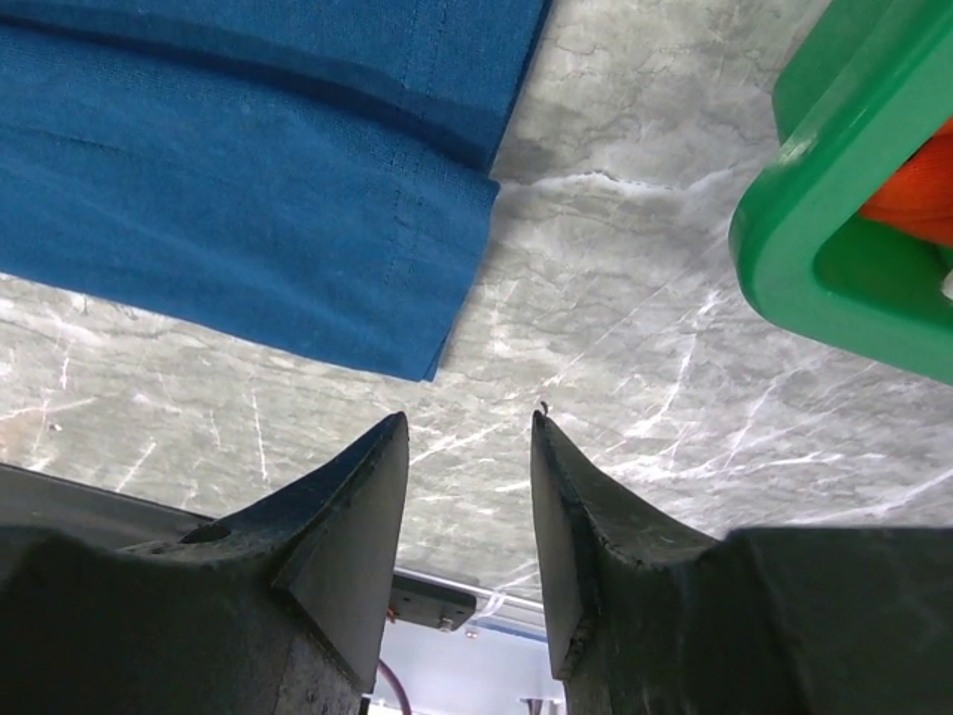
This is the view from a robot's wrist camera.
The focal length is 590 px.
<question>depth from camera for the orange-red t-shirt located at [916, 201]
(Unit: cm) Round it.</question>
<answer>10 cm</answer>
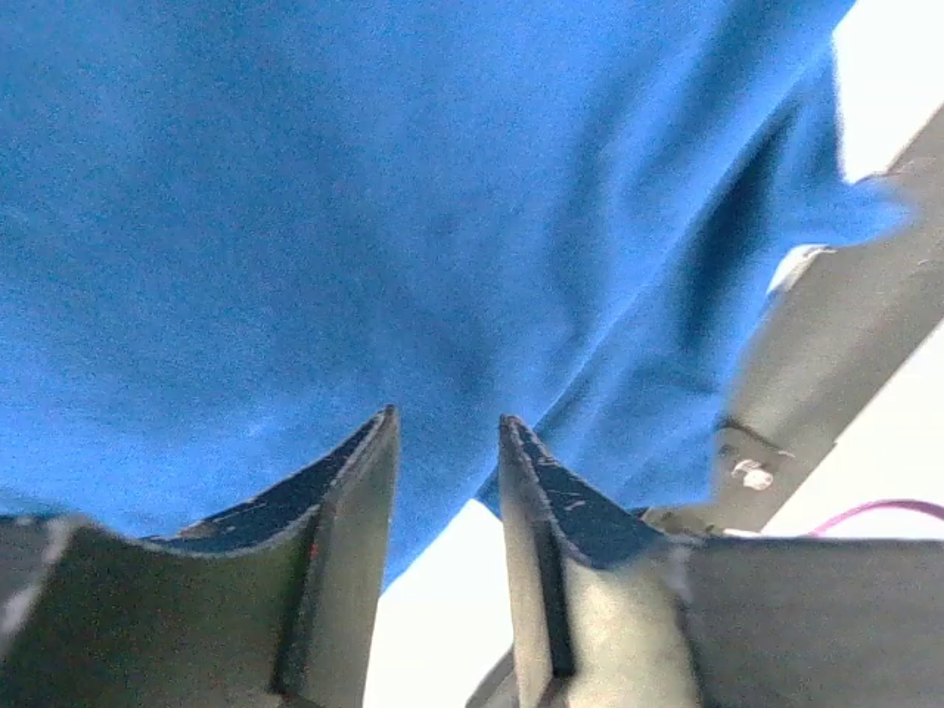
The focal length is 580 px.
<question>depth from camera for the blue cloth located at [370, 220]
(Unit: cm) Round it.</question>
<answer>14 cm</answer>
